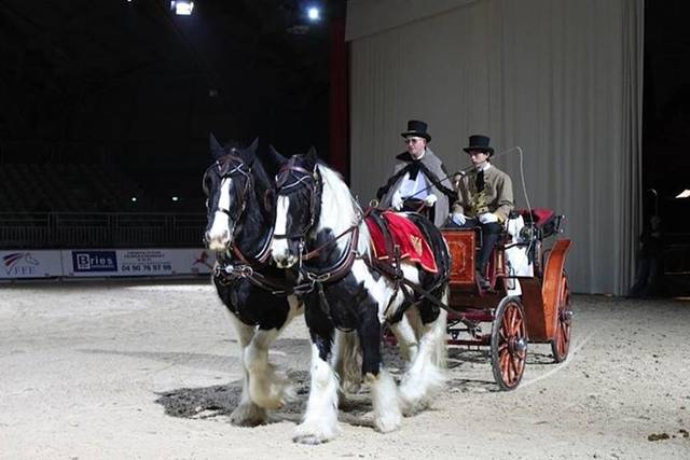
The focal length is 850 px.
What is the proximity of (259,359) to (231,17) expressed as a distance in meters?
18.0

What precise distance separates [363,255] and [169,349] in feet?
14.9

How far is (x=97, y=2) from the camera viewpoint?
69.8 ft

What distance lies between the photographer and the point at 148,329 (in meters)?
10.7

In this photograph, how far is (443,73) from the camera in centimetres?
1831

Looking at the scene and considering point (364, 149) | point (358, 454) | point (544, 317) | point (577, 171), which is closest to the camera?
point (358, 454)

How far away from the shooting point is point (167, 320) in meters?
11.6

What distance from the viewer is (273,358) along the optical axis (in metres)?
8.19

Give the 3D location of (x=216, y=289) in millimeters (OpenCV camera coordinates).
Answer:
(-822, 378, 5402)

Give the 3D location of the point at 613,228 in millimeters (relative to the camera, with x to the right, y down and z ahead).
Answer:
(4745, -19, 14938)

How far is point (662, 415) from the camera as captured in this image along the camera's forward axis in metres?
5.59

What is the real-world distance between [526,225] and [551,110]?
9.46 meters

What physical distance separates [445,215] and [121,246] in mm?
15076

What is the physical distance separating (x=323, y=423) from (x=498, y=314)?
6.41ft

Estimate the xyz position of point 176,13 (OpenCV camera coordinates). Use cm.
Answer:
(-335, -430, 1680)

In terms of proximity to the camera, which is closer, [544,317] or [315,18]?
[544,317]

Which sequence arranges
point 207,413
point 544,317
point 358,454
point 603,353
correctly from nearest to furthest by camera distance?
point 358,454 → point 207,413 → point 544,317 → point 603,353

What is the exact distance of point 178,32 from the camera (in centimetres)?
2178

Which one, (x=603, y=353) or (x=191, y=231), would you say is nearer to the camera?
(x=603, y=353)

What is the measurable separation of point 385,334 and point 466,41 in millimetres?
12257

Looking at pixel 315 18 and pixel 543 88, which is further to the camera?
pixel 315 18

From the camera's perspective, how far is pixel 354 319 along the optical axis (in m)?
4.93

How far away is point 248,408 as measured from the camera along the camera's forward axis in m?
5.35
